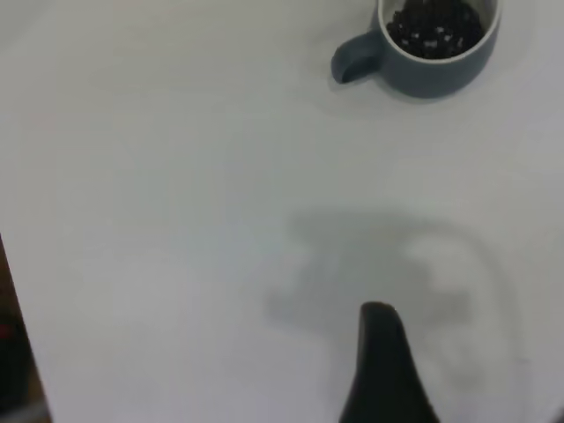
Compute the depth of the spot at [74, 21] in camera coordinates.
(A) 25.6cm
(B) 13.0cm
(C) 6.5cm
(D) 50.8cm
D
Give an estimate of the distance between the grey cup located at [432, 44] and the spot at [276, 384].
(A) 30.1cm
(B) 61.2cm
A
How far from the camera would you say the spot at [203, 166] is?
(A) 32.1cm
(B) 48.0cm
B
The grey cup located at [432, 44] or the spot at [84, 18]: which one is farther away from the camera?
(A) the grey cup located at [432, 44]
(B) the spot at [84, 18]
B
